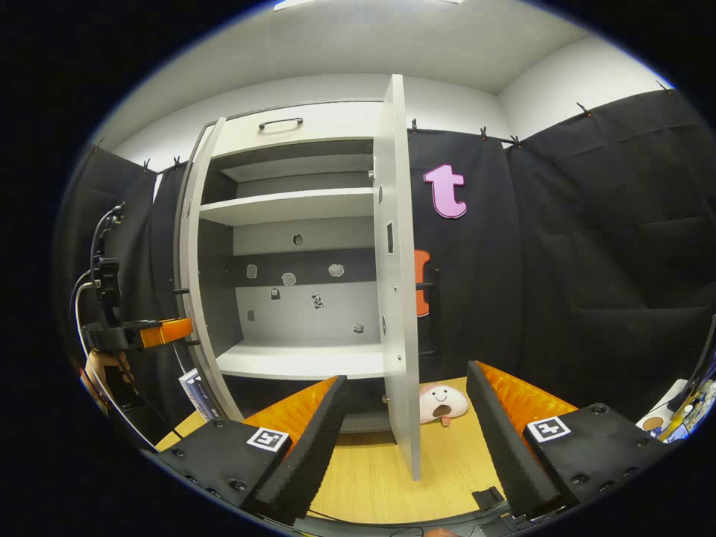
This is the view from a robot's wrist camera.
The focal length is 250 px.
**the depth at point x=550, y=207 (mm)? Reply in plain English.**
The camera sees point x=550, y=207 at a depth of 340 millimeters.

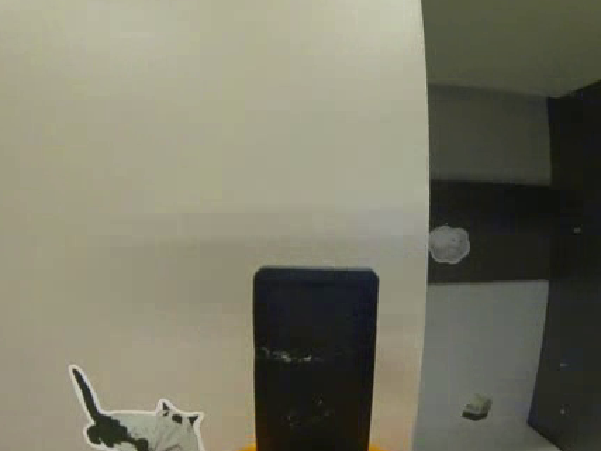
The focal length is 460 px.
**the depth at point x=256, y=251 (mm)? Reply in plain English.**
The camera sees point x=256, y=251 at a depth of 149 millimeters.

